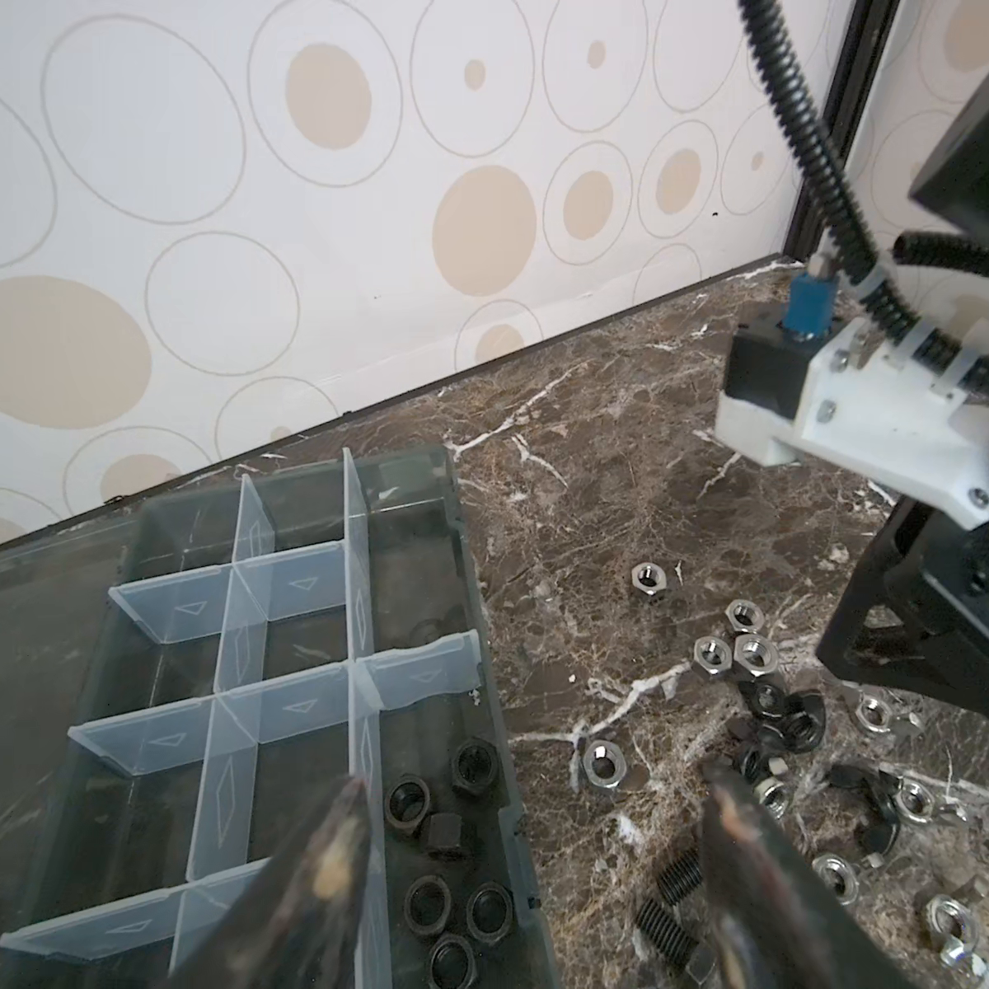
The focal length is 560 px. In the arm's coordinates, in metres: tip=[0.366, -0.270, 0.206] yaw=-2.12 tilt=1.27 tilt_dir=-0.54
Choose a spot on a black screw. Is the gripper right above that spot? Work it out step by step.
Black screw: pixel (681, 877)
Spot straight below the gripper: (545, 959)
Offset right in the picture ≈ 0.061 m
Offset up in the picture ≈ 0.031 m
Picture right, in the arm's axes = (cos(yaw), sin(yaw)) = (cos(-2.12), sin(-2.12)) = (-0.522, -0.853)
Picture up, in the arm's axes = (-sin(yaw), cos(yaw)) = (0.853, -0.522)
Move = offset right · picture right + offset up · picture up = 0.061 · (-0.522, -0.853) + 0.031 · (0.853, -0.522) = (-0.005, -0.068) m
New position = tip + move = (0.366, -0.270) + (-0.005, -0.068) = (0.361, -0.338) m
Distance to move = √((-0.005)² + (-0.068)²) = 0.068 m
Lined up (within 0.02 m)? 0.068 ≥ 0.02, so no
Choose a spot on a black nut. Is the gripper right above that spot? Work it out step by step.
Black nut: pixel (477, 764)
Spot straight below the gripper: (545, 959)
Offset right in the picture ≈ -0.033 m
Offset up in the picture ≈ 0.078 m
Picture right, in the arm's axes = (cos(yaw), sin(yaw)) = (cos(-2.12), sin(-2.12)) = (-0.522, -0.853)
Picture up, in the arm's axes = (-sin(yaw), cos(yaw)) = (0.853, -0.522)
Move = offset right · picture right + offset up · picture up = -0.033 · (-0.522, -0.853) + 0.078 · (0.853, -0.522) = (0.084, -0.013) m
New position = tip + move = (0.366, -0.270) + (0.084, -0.013) = (0.450, -0.283) m
Distance to move = √(0.084² + (-0.013)²) = 0.085 m
Lined up (within 0.02 m)? 0.085 ≥ 0.02, so no
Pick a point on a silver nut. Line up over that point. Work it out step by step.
Silver nut: pixel (747, 620)
Spot straight below the gripper: (545, 959)
Offset right in the picture ≈ 0.126 m
Offset up in the picture ≈ 0.159 m
Picture right, in the arm's axes = (cos(yaw), sin(yaw)) = (cos(-2.12), sin(-2.12)) = (-0.522, -0.853)
Picture up, in the arm's axes = (-sin(yaw), cos(yaw)) = (0.853, -0.522)
Move = offset right · picture right + offset up · picture up = 0.126 · (-0.522, -0.853) + 0.159 · (0.853, -0.522) = (0.070, -0.190) m
New position = tip + move = (0.366, -0.270) + (0.070, -0.190) = (0.436, -0.460) m
Distance to move = √(0.070² + (-0.190)²) = 0.202 m
Lined up before the move (within 0.02 m)? 0.202 ≥ 0.02, so no
